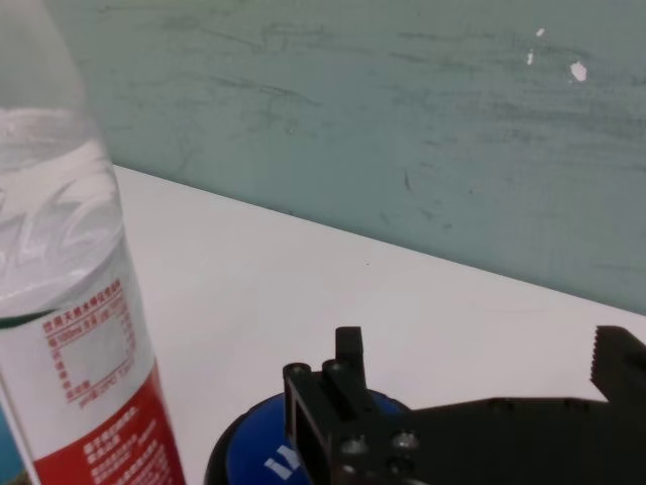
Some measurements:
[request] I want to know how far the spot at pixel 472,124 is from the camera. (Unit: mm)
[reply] 358
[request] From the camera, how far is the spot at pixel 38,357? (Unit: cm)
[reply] 12.2
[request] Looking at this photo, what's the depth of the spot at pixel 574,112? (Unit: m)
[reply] 0.316
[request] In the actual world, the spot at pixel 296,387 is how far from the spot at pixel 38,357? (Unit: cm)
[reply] 5.6
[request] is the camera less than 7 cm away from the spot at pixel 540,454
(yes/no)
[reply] no
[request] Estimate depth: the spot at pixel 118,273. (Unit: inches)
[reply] 5.5
